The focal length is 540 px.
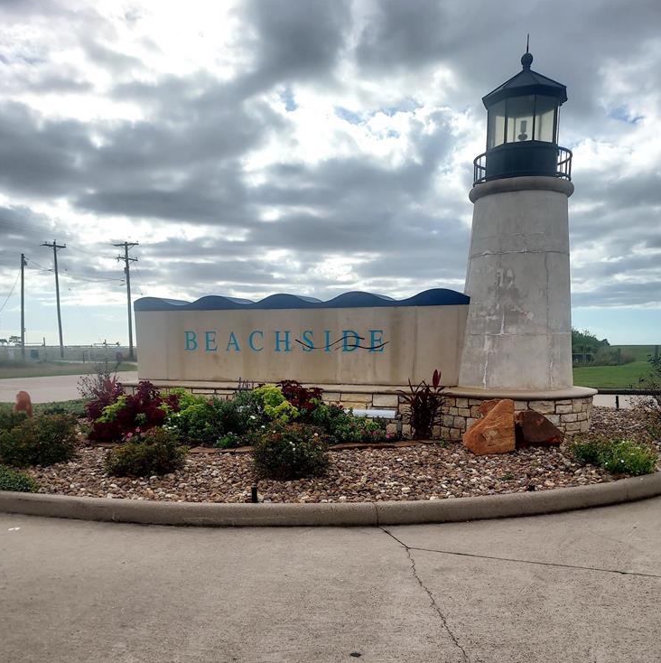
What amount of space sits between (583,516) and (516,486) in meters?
0.79

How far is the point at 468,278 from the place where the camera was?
10596 mm

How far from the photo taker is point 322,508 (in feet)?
16.9

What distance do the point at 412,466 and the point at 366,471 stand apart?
0.71 metres

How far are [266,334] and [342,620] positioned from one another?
870 cm

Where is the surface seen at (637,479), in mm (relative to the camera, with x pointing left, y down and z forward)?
(-3522, 1694, 6145)

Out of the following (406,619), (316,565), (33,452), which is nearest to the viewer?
(406,619)

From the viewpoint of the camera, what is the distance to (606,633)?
3.19 m

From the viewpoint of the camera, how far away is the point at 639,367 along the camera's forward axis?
1232 inches

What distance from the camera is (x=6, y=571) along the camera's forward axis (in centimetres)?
416

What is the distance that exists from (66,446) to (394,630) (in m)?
5.91

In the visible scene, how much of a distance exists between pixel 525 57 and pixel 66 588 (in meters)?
11.2

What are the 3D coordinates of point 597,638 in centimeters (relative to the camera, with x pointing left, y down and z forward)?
(-157, 180, 314)

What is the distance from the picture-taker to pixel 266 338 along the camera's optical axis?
1173cm

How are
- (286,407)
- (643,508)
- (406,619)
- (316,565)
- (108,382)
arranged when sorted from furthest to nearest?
(108,382) → (286,407) → (643,508) → (316,565) → (406,619)

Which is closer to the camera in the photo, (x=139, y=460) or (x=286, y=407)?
(x=139, y=460)

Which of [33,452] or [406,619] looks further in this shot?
[33,452]

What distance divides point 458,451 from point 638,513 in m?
2.66

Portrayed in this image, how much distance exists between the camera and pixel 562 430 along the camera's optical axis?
923cm

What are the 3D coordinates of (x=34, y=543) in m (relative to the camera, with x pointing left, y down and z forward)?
(2.64, 1.89, 4.75)

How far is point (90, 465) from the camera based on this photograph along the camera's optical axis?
285 inches

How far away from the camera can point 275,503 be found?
210 inches

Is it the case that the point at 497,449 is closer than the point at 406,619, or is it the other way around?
the point at 406,619
